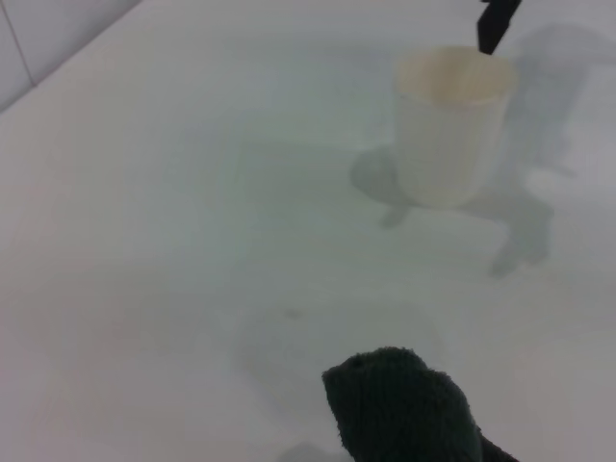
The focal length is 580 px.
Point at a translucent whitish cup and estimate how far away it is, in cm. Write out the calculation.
Pixel: (454, 90)
Edge pixels: (455, 46), (455, 205)
Apparent size = 205 - 46 = 159 px
True size ≈ 9.6 cm
Depth = focal length × true size / apparent size = 580 × 9.6 / 159 = 35.0 cm
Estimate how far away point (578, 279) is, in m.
0.33
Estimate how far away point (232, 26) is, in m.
0.58
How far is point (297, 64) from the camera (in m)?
0.52
